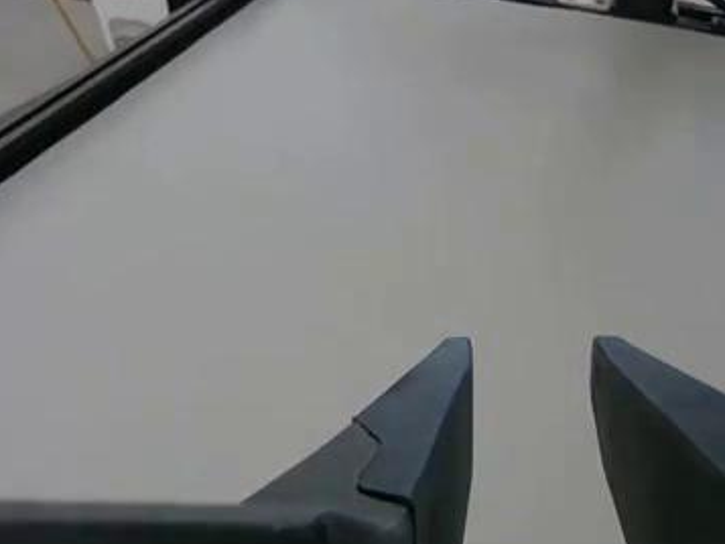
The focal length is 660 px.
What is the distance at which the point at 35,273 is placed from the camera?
1.131 feet

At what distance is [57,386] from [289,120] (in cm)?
23.0

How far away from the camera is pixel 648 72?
1.678ft

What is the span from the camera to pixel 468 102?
472 millimetres

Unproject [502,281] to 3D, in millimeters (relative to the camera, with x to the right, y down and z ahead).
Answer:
(73, 5, 333)

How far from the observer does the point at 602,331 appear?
306mm

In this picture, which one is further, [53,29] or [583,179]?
[53,29]

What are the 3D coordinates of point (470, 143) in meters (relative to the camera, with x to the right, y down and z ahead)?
(0.072, -0.086, 0.432)

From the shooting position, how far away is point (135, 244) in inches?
14.16

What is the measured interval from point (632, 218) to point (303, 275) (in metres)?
0.194

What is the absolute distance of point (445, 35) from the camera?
0.559 meters

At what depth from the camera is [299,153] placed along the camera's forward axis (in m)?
0.424

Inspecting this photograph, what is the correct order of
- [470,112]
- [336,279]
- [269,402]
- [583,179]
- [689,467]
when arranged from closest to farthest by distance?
1. [689,467]
2. [269,402]
3. [336,279]
4. [583,179]
5. [470,112]

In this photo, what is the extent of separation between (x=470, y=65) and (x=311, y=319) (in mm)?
294

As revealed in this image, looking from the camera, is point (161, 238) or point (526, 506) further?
point (161, 238)

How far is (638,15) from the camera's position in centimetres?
58.8

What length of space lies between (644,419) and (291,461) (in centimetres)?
20.2

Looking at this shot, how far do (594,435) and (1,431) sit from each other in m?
0.233

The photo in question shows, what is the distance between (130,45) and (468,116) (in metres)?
0.248

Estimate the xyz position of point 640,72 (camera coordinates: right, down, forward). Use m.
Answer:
(0.229, -0.166, 0.511)

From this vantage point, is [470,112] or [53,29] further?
[53,29]

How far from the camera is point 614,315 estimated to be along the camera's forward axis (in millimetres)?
314

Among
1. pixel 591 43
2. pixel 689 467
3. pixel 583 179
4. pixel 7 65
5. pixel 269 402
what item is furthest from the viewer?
pixel 7 65
